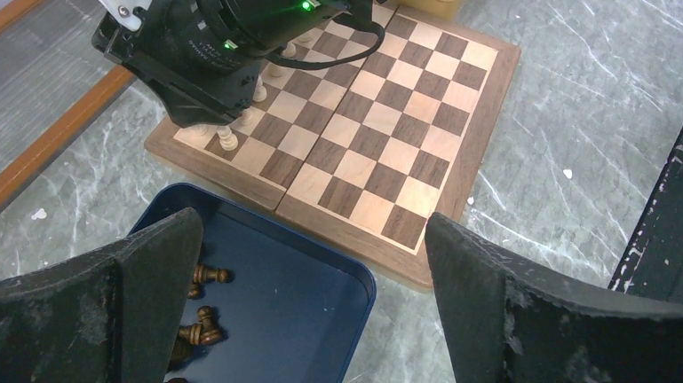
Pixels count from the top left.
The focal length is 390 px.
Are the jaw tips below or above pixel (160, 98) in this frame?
below
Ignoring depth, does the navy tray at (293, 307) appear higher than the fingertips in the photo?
no
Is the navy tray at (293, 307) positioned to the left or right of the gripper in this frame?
left
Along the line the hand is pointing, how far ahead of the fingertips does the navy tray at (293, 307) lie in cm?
3.2
